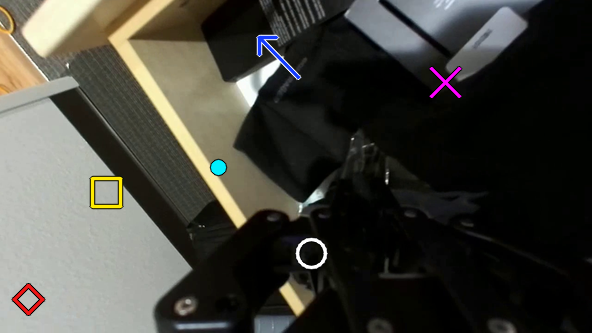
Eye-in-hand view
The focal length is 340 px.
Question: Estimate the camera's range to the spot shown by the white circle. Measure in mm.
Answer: Depth: 122 mm.

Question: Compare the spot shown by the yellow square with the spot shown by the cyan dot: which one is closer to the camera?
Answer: The spot shown by the cyan dot is the nearer one.

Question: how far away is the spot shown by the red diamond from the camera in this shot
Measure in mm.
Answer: Somewhere near 819 mm.

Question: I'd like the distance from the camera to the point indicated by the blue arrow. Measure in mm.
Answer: Looks like 250 mm.

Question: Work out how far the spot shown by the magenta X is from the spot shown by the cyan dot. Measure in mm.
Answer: ~156 mm

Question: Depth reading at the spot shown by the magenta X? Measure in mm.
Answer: Approximately 188 mm.

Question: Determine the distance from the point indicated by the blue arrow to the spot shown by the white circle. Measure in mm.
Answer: They're about 183 mm apart.

